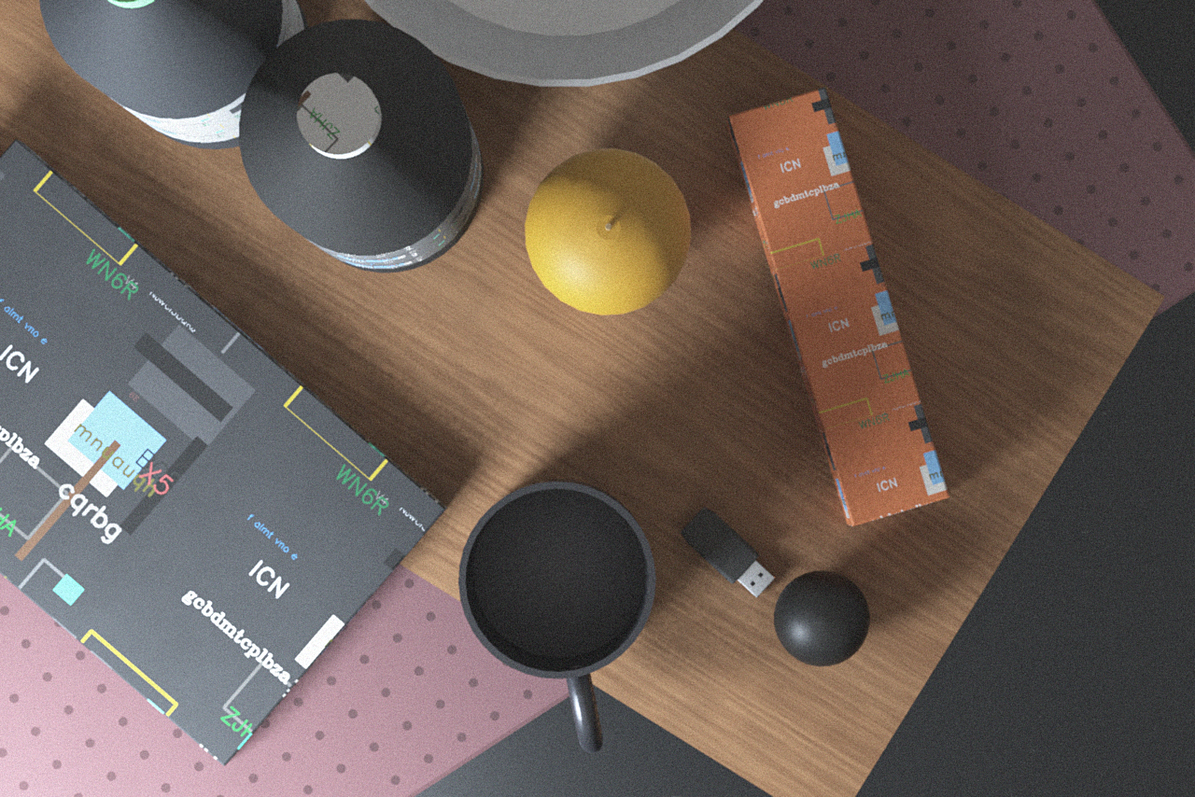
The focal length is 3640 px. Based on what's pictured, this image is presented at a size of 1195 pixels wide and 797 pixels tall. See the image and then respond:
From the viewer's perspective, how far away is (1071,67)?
164.2 cm

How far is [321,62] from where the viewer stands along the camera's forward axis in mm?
1373

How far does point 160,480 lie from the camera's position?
5.311ft

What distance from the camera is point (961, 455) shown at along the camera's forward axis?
164.0 centimetres

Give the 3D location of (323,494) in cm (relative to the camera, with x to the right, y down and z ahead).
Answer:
(-12.2, 4.3, 161.9)

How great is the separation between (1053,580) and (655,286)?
2.451 feet

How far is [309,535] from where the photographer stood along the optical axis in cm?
161.9

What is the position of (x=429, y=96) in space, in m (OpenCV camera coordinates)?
(-0.064, -0.115, 1.389)

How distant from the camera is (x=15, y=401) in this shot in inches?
63.75

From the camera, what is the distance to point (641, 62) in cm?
160.2

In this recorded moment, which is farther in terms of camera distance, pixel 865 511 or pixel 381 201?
pixel 865 511

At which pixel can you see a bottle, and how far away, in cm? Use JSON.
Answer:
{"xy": [362, 145], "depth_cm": 133.0}

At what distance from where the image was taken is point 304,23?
1615mm

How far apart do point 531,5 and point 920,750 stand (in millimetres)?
781

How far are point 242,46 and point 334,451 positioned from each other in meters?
0.267

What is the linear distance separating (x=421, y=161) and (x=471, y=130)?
130 mm
